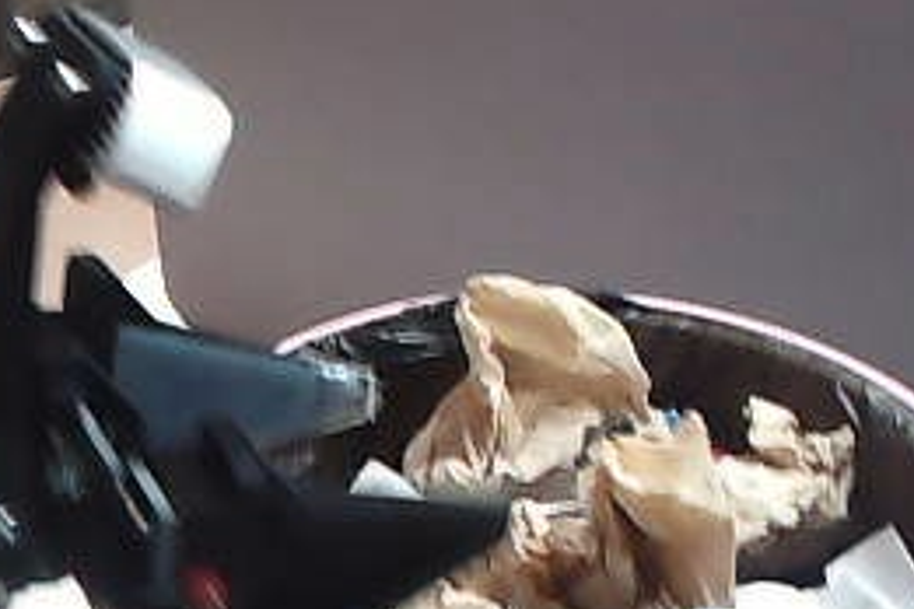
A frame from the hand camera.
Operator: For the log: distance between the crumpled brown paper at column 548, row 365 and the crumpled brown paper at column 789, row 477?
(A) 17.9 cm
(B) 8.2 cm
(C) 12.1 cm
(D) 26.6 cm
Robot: (B)
